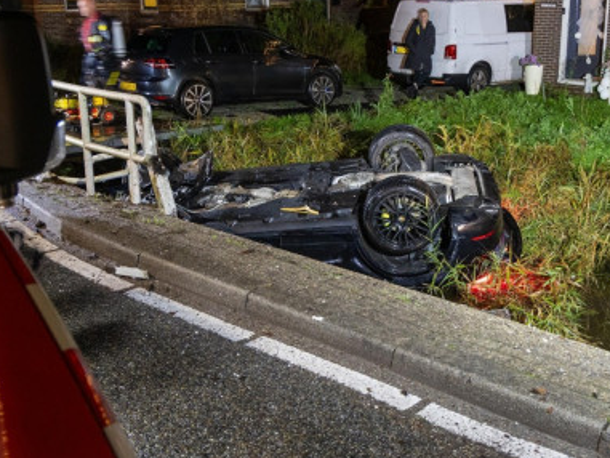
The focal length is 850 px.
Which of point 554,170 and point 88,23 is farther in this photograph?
point 88,23

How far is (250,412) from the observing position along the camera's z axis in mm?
4296

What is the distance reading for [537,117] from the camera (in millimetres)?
11472

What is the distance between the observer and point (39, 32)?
2.07m

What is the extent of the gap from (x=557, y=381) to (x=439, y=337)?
30.4 inches

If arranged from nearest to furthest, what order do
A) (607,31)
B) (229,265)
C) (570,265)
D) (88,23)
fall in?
(229,265), (570,265), (88,23), (607,31)

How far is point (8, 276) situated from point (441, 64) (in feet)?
51.7

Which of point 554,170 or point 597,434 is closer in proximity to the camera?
point 597,434

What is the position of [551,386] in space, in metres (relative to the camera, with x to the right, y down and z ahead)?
(1.23, 0.78, 4.18)

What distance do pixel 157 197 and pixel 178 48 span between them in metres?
8.16

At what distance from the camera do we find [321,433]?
13.4 ft

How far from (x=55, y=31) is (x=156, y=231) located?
19444 millimetres

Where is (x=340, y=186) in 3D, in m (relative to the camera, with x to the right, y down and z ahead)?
(0.30, -0.36, 7.10)

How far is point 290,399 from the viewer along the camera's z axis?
4424 mm

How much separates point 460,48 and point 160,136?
25.8ft

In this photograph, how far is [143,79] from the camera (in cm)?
1484

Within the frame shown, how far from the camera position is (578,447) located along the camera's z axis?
12.9ft

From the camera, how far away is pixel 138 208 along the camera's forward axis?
762 cm

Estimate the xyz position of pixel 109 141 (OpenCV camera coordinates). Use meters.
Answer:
(-2.20, -0.99, 9.64)

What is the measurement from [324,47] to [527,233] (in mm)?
14995

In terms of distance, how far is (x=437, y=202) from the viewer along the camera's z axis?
6.42m

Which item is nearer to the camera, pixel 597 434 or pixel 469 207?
pixel 597 434

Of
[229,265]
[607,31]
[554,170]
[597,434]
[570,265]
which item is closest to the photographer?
[597,434]
